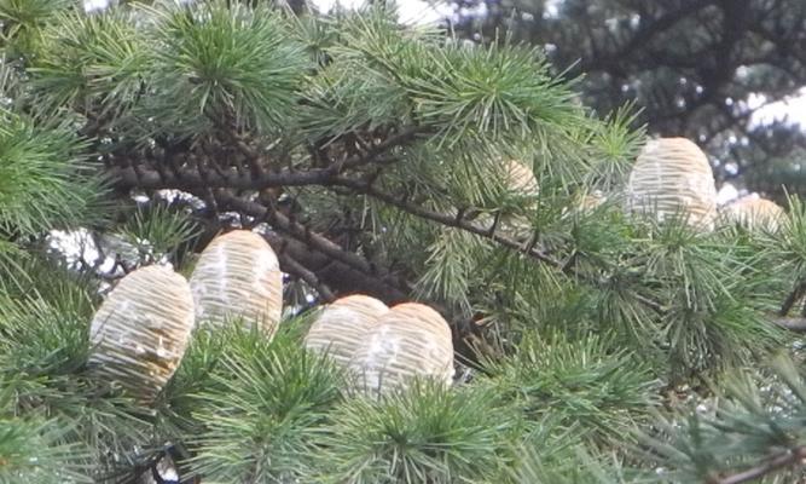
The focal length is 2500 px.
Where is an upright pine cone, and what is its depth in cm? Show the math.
Position in the image: (143, 330)
Edge pixels: (123, 387), (166, 268)
Size in the image = √((166 − 123)² + (387 − 268)²) = 127 px
Real size ≈ 8.7 cm
Distance from the camera = focal length × real size ÷ size in the image = 2500 × 8.7 ÷ 127 = 171.3 cm
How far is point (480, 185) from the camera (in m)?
1.94
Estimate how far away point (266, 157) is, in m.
2.00
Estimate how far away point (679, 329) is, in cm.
188.2
